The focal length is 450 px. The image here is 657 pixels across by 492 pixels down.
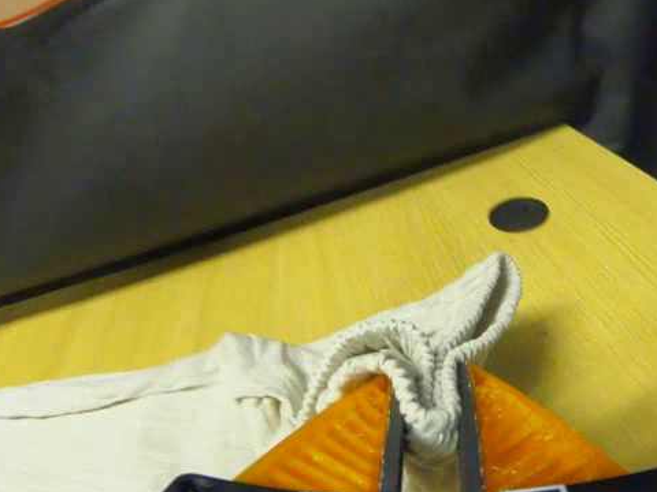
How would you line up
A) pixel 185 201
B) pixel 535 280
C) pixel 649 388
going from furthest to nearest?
pixel 185 201 > pixel 535 280 > pixel 649 388

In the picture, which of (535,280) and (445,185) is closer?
(535,280)

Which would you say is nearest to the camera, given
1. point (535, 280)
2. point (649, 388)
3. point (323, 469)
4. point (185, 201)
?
point (323, 469)

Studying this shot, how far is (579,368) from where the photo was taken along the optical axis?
225mm

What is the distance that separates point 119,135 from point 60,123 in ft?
0.216

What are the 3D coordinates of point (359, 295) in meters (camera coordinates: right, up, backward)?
(0.024, -0.046, -0.355)

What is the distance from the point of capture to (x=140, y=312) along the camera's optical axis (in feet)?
1.404

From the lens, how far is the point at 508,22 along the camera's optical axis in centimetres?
35.6

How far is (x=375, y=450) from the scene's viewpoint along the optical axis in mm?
103

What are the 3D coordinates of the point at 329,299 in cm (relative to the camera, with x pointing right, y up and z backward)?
(-0.1, -5.1, -36.4)

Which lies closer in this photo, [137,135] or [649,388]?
[649,388]

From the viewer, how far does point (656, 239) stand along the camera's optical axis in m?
0.273

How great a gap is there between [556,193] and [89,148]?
445 millimetres

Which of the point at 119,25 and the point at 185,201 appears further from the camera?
the point at 185,201

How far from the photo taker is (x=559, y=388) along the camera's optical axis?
0.220 metres

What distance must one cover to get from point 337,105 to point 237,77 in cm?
9.8

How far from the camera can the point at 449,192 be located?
42.7 centimetres

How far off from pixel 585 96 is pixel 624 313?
331mm

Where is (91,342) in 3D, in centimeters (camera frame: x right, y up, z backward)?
(-25.5, -12.1, -40.8)

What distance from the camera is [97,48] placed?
316 mm

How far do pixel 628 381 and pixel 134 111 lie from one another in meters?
0.443

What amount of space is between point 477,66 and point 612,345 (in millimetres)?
320

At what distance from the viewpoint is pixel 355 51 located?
355 millimetres
